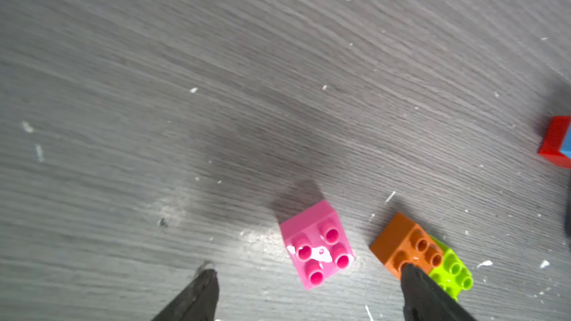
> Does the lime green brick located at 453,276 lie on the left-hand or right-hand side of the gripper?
right
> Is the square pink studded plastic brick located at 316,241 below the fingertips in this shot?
no
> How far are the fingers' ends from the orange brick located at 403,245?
0.069 m
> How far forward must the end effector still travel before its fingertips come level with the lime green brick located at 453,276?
0.037 m
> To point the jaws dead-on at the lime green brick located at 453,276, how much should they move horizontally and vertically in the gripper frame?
0.096 m right; 0.046 m down
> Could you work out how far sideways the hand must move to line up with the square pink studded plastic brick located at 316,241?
0.005 m right
